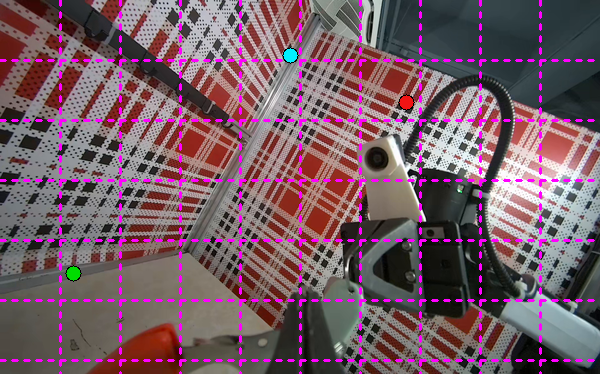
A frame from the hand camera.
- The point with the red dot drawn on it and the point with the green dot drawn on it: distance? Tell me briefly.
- Just about 38.4 inches.
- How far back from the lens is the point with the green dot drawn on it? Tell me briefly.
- It's 18.1 inches away.
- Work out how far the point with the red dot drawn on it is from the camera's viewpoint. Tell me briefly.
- Depth: 27.4 inches.
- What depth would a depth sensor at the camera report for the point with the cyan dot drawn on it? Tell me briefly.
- About 30.8 inches from the camera.
